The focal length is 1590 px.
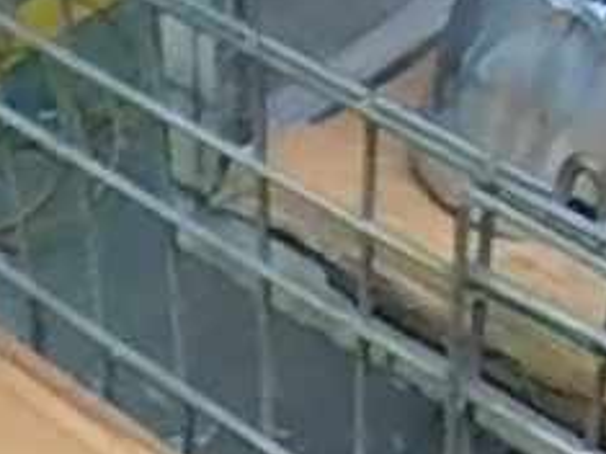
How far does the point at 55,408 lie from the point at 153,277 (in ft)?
0.301

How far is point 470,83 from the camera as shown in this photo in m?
0.556

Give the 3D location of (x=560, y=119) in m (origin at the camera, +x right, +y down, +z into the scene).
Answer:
(0.090, -0.038, 0.553)

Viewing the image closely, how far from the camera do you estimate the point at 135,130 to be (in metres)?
0.642

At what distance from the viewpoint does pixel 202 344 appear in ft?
2.234

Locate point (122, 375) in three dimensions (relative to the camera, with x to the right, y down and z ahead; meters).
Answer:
(-0.081, 0.068, 0.741)

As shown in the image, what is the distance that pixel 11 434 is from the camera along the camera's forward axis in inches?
28.52

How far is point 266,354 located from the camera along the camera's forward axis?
2.139ft

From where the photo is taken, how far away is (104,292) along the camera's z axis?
71.4cm

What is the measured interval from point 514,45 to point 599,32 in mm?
35

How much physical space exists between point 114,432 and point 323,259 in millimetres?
171

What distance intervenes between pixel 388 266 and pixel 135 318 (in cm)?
17.0

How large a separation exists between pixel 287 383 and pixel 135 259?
8.9cm

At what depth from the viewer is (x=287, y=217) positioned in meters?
0.598

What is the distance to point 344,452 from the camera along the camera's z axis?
64.5 centimetres

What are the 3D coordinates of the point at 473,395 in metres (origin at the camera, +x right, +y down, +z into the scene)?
(0.060, 0.060, 0.562)

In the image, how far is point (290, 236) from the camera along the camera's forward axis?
1.981ft
